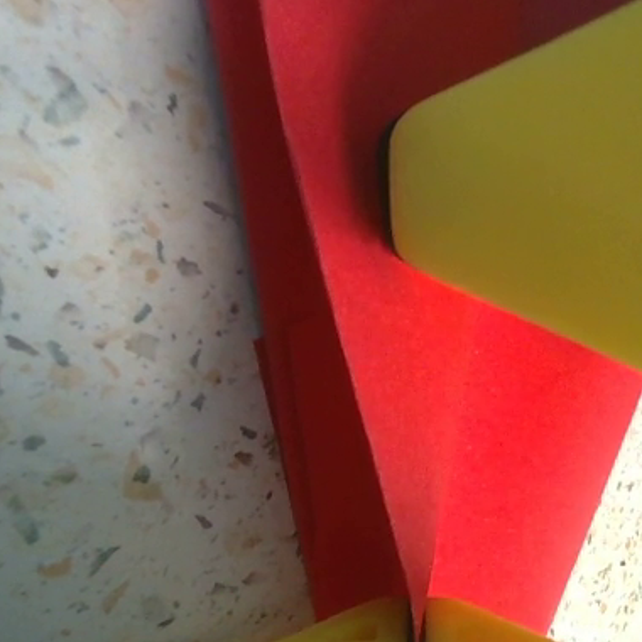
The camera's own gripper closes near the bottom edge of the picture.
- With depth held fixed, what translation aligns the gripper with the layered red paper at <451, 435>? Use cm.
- 0.5 centimetres to the right, 1.8 centimetres up
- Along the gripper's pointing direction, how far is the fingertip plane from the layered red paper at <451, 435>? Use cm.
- 2.4 centimetres
